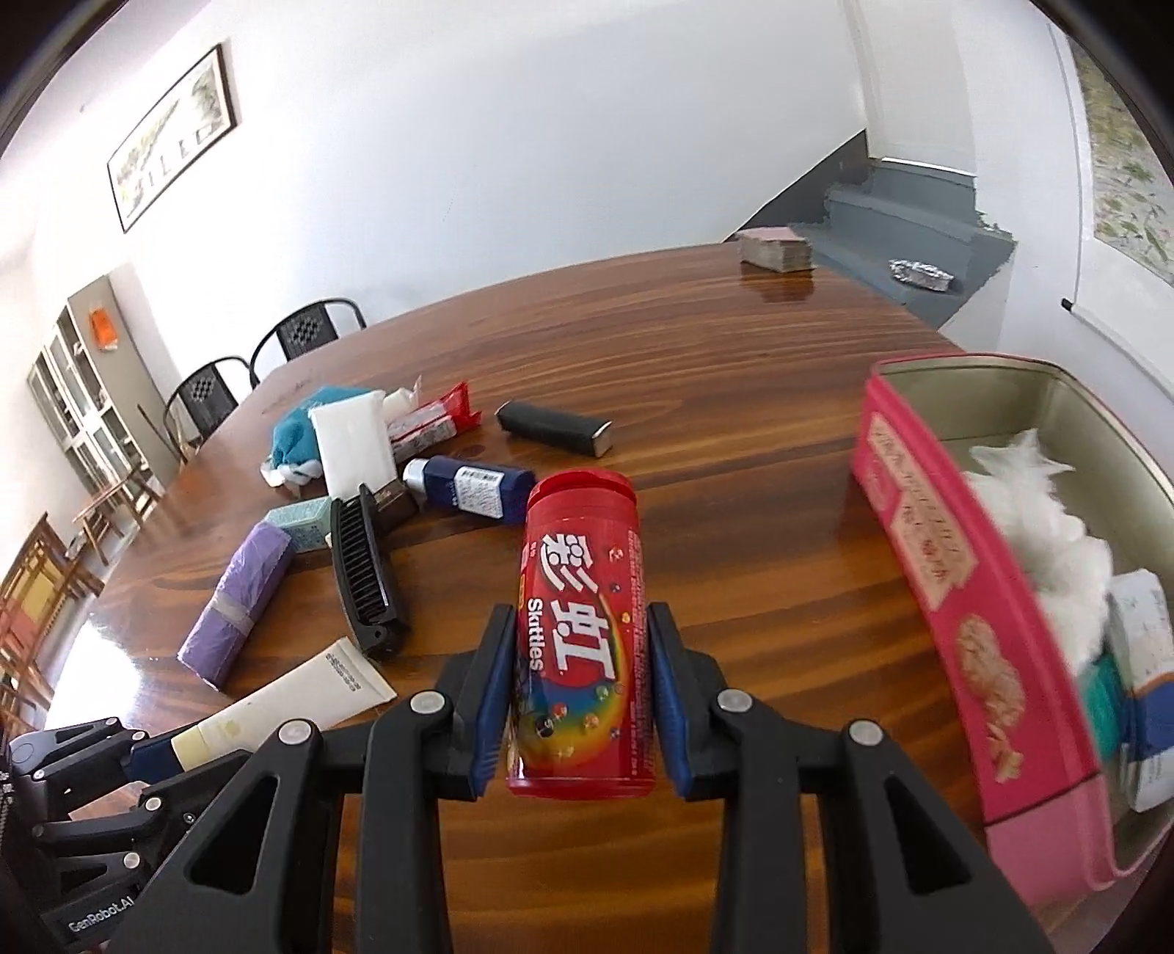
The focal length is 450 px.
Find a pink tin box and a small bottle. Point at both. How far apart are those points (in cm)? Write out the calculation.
Pink tin box: pixel (935, 518), depth ≈ 13.4 cm
Small bottle: pixel (495, 492), depth ≈ 22.3 cm
Offset across the image ≈ 17.9 cm
Depth offset = 22.3 − 13.4 = 8.9 cm
Straight-line distance = √(offset across the image² + depth offset²) = √(17.9² + 8.9²) = 20.0 cm
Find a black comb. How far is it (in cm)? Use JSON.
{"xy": [368, 588], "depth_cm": 19.7}
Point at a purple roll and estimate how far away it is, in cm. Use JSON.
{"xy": [258, 564], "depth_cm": 22.3}
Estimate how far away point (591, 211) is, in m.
1.555
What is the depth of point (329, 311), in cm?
173.6
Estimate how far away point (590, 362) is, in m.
0.371
